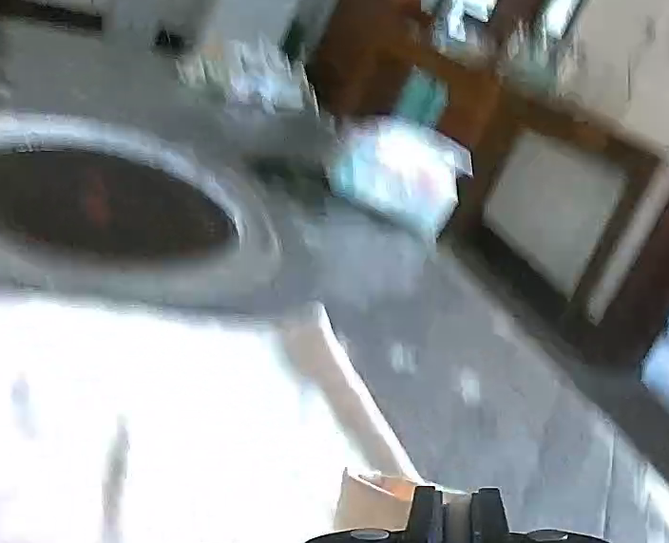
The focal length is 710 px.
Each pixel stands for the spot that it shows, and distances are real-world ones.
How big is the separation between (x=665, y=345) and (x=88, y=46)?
8.634 ft

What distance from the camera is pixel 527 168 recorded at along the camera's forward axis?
2.77 meters

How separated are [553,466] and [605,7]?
2.54 metres

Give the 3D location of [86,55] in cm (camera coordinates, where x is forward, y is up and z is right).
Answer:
(90.7, 29.9, -35.0)

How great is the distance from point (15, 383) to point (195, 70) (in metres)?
0.75

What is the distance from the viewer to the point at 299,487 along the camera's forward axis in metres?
0.31

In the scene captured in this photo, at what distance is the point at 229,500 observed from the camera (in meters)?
0.29

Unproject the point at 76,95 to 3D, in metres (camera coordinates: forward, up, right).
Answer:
(0.741, 0.199, -0.294)

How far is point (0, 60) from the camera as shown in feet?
2.51

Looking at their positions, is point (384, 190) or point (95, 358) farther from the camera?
point (384, 190)

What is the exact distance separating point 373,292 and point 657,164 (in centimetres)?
195.3

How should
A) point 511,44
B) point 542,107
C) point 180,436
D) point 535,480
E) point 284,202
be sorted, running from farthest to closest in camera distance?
point 511,44, point 542,107, point 284,202, point 535,480, point 180,436

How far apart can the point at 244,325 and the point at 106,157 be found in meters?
0.27

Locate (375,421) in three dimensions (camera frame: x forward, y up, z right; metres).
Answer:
(0.371, -0.080, 0.021)

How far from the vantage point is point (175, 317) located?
420 mm

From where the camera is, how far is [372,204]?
70.9 cm

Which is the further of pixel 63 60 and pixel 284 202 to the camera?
pixel 63 60

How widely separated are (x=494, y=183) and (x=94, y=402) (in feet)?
9.10

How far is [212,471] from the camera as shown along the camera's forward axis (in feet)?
0.99

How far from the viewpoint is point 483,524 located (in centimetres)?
10.7

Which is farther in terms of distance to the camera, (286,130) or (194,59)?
(194,59)

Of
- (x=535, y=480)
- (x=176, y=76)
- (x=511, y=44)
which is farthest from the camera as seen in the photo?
(x=511, y=44)

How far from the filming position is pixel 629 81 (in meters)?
2.35
